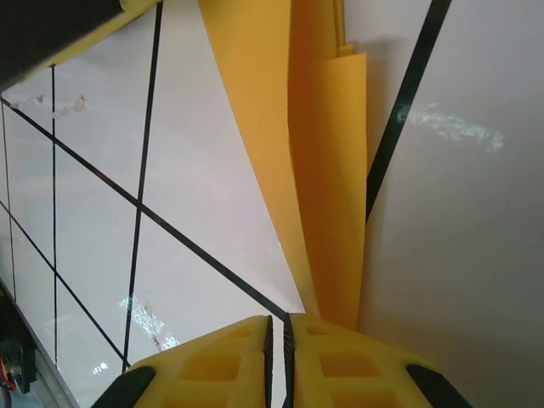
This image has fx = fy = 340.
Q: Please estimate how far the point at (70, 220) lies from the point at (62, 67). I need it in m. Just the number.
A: 0.091
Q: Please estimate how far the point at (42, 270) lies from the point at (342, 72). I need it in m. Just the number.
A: 0.286
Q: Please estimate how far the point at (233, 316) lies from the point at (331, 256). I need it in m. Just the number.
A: 0.056
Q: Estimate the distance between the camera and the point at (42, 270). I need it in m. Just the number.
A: 0.266
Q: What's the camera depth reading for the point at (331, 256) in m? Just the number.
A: 0.089
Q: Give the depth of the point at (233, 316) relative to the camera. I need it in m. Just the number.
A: 0.127
